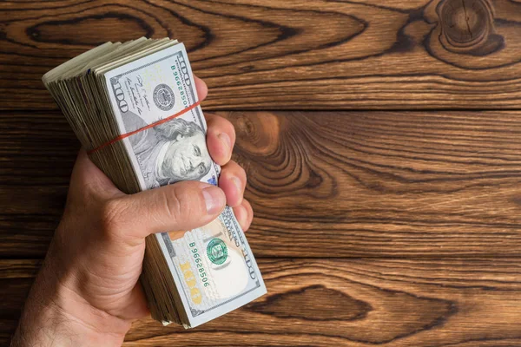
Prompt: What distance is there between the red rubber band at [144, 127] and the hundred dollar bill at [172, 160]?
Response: 1.0 inches

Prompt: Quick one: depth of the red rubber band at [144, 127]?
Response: 18.2 inches

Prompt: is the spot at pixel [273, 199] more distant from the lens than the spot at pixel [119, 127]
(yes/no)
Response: yes

